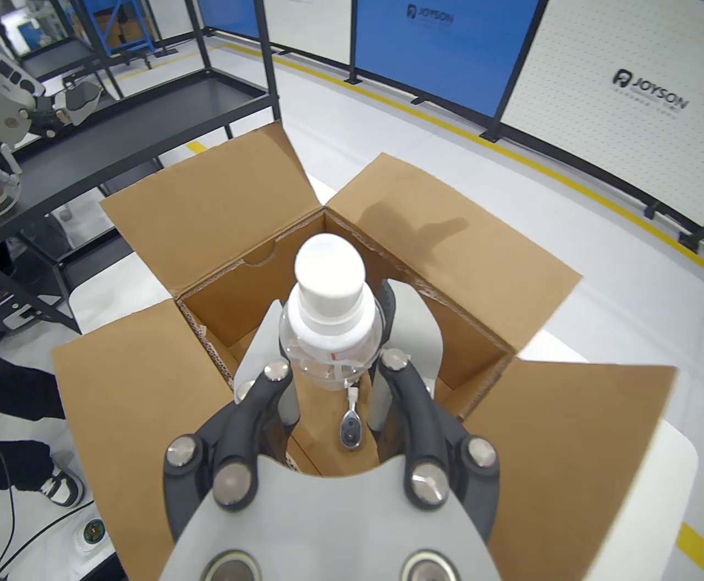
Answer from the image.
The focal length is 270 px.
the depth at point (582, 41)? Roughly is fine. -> 1280 mm.
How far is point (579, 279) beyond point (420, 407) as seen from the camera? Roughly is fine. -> 200 mm.
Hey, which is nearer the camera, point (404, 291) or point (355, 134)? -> Point (404, 291).
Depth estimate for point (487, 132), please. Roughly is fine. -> 1919 mm.
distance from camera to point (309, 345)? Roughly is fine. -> 85 mm.
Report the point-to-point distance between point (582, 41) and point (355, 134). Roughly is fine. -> 1484 mm.
